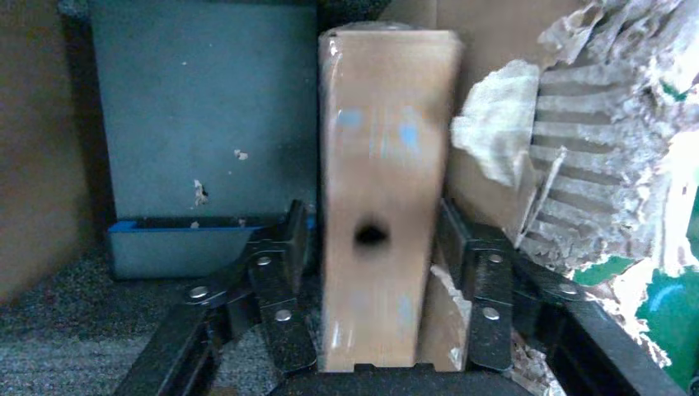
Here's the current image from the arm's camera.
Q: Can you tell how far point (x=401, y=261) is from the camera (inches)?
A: 6.2 in
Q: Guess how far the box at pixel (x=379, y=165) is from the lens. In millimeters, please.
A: 142 mm
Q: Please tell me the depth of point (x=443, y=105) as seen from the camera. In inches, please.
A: 5.4 in
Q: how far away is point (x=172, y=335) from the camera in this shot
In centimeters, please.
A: 8.6 cm
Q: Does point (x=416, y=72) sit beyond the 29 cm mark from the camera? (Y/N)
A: N
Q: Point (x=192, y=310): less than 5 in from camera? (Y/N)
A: Y
